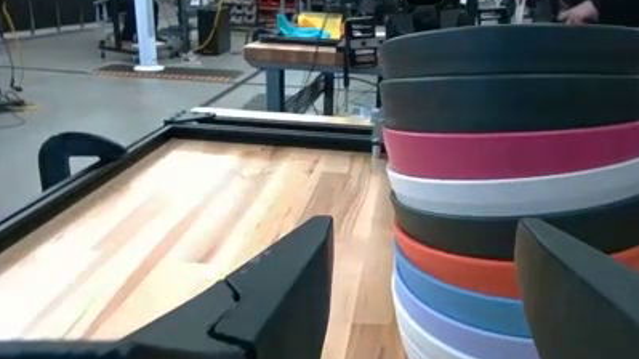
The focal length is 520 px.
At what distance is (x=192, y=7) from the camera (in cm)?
586.4

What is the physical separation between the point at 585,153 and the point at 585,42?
45 millimetres

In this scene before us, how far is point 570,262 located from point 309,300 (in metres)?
0.043

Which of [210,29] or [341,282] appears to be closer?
[341,282]

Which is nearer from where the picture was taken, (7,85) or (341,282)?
(341,282)

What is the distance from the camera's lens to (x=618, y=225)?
8.15 inches

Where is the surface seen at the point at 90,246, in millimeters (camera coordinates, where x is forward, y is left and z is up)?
(509, 208, -60)

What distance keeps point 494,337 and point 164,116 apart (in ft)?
13.471

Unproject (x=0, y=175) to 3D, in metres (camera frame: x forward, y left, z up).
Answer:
(3.057, 1.722, 0.028)

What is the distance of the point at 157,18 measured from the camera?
5.782m

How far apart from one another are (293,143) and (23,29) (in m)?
5.653

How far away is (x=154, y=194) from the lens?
0.620 meters

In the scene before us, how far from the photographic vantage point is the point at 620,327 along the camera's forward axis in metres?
0.066

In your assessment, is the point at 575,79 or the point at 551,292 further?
the point at 575,79

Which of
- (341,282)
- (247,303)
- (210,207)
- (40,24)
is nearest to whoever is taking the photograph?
(247,303)

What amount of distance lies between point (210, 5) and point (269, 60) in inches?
172.92

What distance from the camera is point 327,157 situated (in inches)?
29.31

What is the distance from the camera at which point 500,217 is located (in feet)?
0.710

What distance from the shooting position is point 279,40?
197.3 cm

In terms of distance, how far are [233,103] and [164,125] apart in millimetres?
3704

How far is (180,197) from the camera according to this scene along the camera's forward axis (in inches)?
24.22

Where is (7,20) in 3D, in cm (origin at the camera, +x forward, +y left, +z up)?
(526.1, 295.6, 153.2)

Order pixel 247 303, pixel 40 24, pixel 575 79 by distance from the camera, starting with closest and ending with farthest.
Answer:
1. pixel 247 303
2. pixel 575 79
3. pixel 40 24
